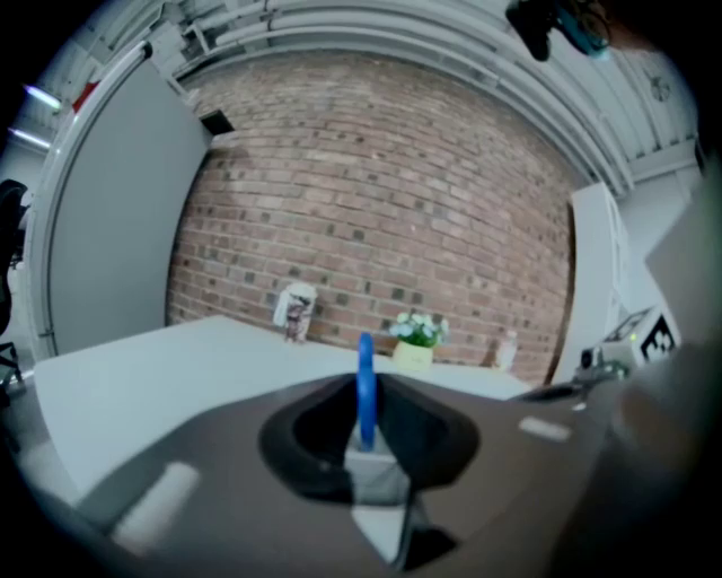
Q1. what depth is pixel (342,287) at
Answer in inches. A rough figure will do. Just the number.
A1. 23

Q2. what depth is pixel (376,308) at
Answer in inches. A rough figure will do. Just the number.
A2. 23

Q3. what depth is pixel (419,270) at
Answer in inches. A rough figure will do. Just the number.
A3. 23

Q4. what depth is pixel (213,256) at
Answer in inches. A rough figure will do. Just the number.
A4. 21

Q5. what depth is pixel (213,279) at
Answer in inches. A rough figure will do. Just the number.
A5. 21

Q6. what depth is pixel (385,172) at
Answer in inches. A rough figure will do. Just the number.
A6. 22

